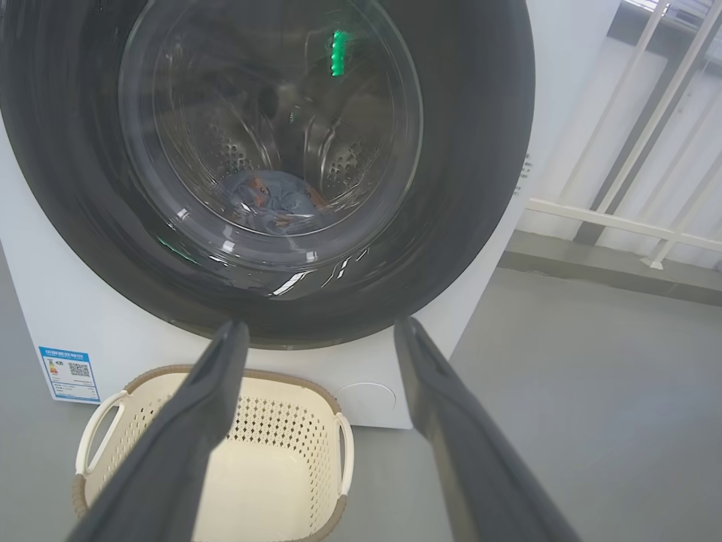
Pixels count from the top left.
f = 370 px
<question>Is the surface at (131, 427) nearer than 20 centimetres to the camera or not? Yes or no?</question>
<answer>No.</answer>
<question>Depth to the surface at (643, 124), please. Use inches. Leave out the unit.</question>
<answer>51.9</answer>
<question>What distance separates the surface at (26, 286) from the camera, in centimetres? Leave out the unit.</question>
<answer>40.3</answer>
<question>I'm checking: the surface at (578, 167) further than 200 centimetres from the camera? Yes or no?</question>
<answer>No.</answer>
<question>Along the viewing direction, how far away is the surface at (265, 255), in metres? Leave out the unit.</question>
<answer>0.447</answer>
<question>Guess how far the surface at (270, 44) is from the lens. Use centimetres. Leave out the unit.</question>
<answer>34.1</answer>
